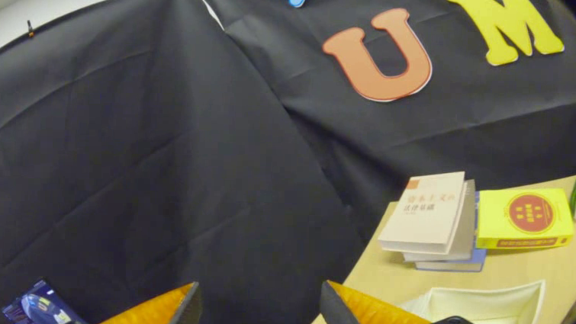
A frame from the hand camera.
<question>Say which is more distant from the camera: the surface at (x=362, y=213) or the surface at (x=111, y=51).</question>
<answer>The surface at (x=362, y=213) is the more distant one.</answer>
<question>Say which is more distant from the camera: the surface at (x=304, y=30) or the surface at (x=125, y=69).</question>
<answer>The surface at (x=304, y=30) is the more distant one.</answer>
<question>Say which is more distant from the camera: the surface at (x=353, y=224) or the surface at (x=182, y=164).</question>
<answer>The surface at (x=353, y=224) is the more distant one.</answer>
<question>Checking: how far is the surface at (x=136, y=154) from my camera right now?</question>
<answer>68.7 centimeters from the camera.</answer>
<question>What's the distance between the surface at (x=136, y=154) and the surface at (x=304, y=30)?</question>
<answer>Around 78.8 centimeters.</answer>
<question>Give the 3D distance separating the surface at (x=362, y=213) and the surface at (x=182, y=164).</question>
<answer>Just about 77.9 centimeters.</answer>
